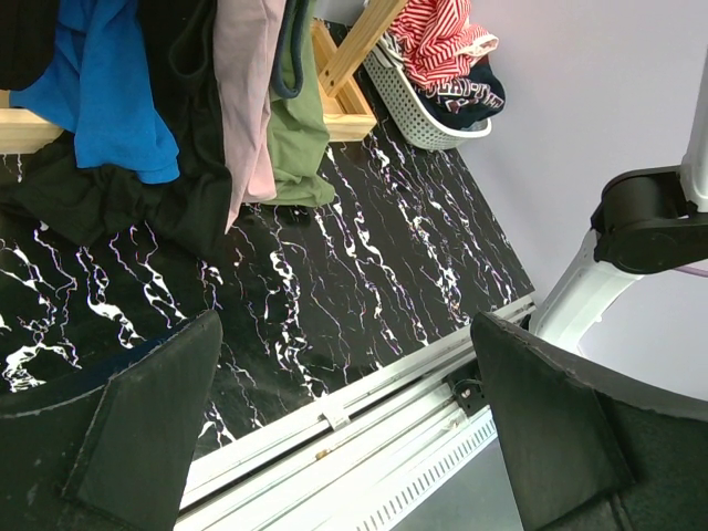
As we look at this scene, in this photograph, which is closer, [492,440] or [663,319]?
[492,440]

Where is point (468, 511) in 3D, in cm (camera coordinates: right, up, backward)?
(15.3, -32.8, -57.9)

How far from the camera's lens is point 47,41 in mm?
362

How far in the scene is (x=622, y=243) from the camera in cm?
40.4

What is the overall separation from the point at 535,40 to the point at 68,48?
31.61 inches

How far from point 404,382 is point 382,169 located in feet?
1.285

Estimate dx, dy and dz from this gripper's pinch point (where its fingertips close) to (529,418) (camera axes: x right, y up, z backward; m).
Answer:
(0.045, -0.017, 0.044)

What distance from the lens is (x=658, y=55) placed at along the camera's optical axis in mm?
714

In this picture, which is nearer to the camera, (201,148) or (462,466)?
(201,148)

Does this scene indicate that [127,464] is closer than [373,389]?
Yes

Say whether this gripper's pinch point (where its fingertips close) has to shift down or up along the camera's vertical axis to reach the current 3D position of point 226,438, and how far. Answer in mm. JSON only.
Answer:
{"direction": "down", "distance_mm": 158}

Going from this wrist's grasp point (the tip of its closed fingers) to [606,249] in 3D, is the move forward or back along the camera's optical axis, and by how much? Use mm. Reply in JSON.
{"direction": "forward", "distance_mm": 272}

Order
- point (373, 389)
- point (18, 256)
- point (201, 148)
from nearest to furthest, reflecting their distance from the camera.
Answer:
point (18, 256) → point (201, 148) → point (373, 389)

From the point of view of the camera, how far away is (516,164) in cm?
92.1

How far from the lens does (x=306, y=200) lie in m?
0.621

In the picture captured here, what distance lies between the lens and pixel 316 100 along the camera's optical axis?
579mm

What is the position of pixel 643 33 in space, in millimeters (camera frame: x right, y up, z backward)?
(487, 400, -723)

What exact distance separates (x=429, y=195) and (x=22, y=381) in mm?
691

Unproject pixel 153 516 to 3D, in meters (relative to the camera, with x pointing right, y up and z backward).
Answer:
(-0.046, -0.057, -0.098)

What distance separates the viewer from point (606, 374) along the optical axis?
0.301ft

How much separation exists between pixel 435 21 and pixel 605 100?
343 millimetres

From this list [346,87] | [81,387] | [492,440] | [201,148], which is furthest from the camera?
[346,87]

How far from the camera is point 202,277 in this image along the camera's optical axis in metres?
0.514

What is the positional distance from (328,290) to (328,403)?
0.510 feet

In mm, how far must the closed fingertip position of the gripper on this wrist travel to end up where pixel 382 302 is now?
511

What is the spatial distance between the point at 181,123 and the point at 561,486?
19.60 inches

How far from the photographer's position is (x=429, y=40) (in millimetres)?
786
